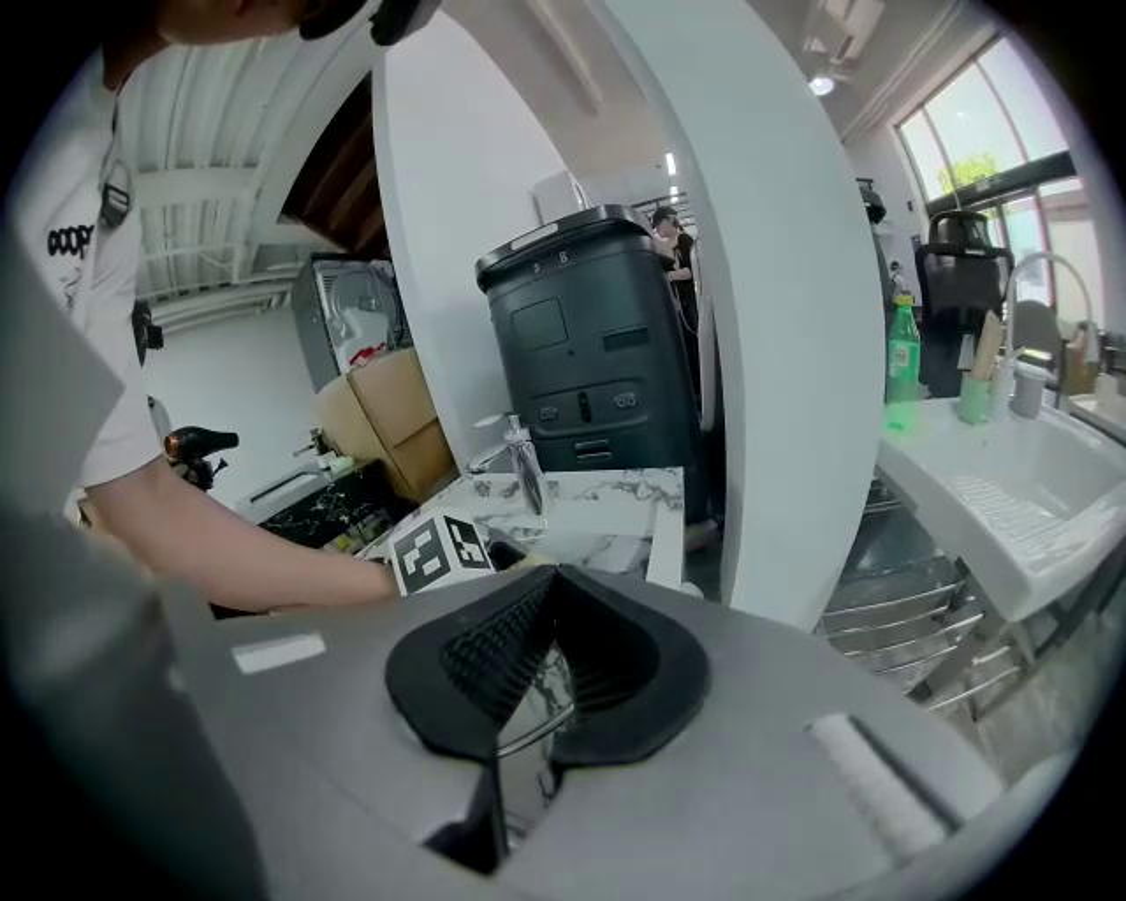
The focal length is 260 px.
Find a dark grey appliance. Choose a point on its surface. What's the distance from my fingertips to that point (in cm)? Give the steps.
Where the fingertips would meet: pixel (545, 567), depth ≈ 10.7 cm
Dark grey appliance: pixel (581, 298), depth ≈ 63.0 cm
Ahead = object depth - fingertip depth = 63.0 - 10.7 = 52.3 cm
Right of the fingertips ≈ 5.7 cm
Down from the fingertips ≈ -42.3 cm
Straight-line distance = √(ahead² + right² + down²) = √(52.3² + 5.7² + (-42.3)²) = 67.5 cm
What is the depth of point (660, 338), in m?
0.629
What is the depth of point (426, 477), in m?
0.862
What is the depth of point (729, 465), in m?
0.523
